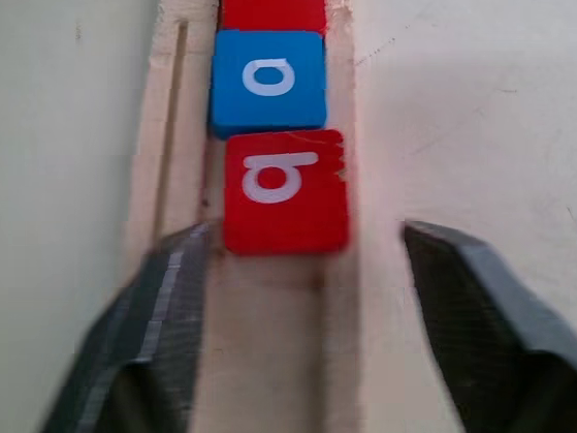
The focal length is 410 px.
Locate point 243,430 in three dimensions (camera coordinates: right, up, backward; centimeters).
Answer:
(-1.0, -4.9, -9.3)

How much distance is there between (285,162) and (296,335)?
0.142 ft

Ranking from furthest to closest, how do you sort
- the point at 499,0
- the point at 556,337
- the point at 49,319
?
1. the point at 499,0
2. the point at 49,319
3. the point at 556,337

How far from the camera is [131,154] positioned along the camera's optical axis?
0.367 feet

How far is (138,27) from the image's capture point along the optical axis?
125mm

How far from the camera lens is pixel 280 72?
0.112 meters

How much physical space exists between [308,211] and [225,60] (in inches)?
1.94

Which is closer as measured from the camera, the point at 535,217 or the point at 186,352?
the point at 186,352

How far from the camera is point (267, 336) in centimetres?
10.1

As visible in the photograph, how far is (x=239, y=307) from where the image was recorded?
0.102m

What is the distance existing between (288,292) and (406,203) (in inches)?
1.64

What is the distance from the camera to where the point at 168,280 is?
0.237 feet

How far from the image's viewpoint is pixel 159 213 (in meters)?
0.104

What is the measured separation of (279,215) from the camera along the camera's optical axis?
0.332 ft

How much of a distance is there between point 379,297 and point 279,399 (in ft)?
0.115

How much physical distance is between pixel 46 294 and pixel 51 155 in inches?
1.54

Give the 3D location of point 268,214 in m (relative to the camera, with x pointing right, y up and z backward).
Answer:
(-0.005, 0.001, -0.101)

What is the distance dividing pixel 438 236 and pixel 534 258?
4.0cm

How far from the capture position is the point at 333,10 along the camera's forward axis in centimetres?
12.4

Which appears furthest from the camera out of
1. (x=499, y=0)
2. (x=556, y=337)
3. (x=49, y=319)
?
(x=499, y=0)

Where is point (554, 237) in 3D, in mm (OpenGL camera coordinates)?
(74, -6, -116)

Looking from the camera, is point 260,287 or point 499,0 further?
point 499,0
